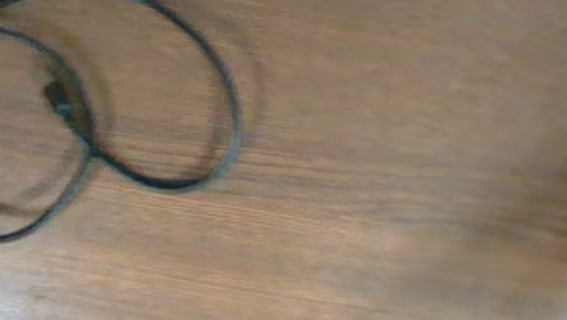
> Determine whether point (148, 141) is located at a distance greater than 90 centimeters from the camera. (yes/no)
No
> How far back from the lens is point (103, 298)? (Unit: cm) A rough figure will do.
41 centimeters
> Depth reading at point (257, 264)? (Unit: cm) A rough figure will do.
41 centimeters
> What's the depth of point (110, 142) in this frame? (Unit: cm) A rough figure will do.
40 centimeters
